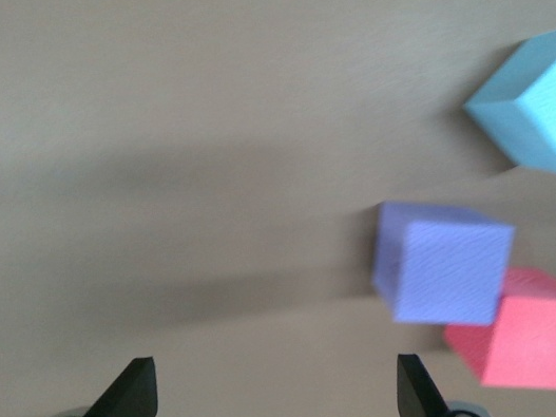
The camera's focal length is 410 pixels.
> What distance is the purple block at pixel (445, 262) from the camera at in centimeters?
22.6
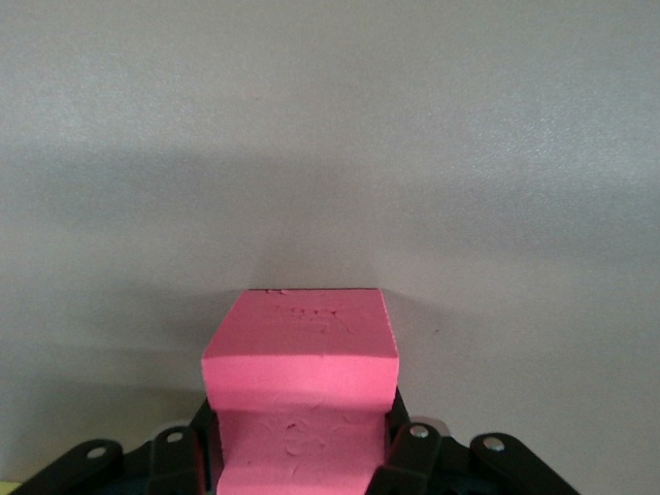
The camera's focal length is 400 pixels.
> What distance is the point at (95, 323) from the camera at in centimeters?
18.7
